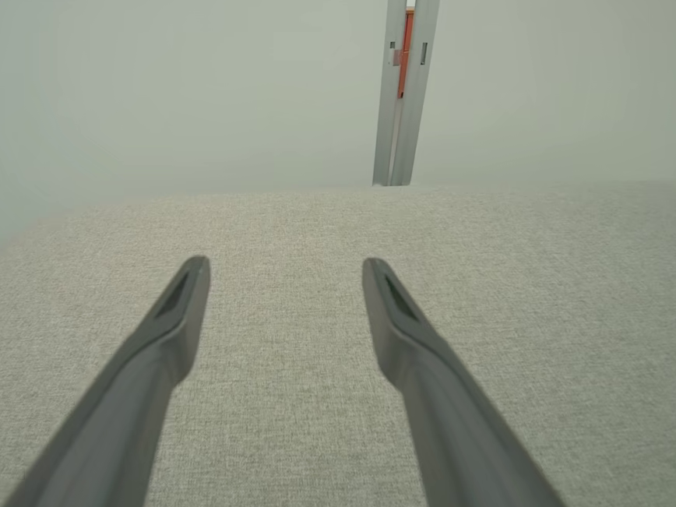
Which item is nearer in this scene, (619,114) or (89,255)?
(89,255)

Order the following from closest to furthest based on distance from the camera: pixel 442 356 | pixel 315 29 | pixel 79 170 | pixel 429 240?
pixel 442 356 < pixel 429 240 < pixel 315 29 < pixel 79 170

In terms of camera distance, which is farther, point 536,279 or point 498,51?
point 498,51

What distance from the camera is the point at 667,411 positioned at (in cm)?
23.1

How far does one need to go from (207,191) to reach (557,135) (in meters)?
0.69

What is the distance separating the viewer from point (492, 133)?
0.78 m

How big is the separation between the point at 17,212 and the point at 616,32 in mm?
1197

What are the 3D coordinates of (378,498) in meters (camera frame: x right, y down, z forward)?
(0.019, 0.115, 0.182)

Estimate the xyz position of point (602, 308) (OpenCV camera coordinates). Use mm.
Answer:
(183, 38, 295)

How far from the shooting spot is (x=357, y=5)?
0.63 meters

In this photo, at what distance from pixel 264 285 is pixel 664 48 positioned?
0.86m

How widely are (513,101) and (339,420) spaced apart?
0.73 m

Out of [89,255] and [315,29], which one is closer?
[89,255]

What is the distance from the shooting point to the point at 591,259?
1.136ft

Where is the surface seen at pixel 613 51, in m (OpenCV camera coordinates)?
(0.479, -0.354, 0.724)

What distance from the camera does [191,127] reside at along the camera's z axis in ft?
2.25

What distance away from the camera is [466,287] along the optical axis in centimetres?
30.6

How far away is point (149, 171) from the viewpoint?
2.347 ft

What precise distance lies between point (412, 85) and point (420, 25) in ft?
0.31

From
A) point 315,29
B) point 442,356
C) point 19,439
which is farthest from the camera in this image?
point 315,29

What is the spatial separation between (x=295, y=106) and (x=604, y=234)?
515 millimetres

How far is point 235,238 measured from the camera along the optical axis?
353mm

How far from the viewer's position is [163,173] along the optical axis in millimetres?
722
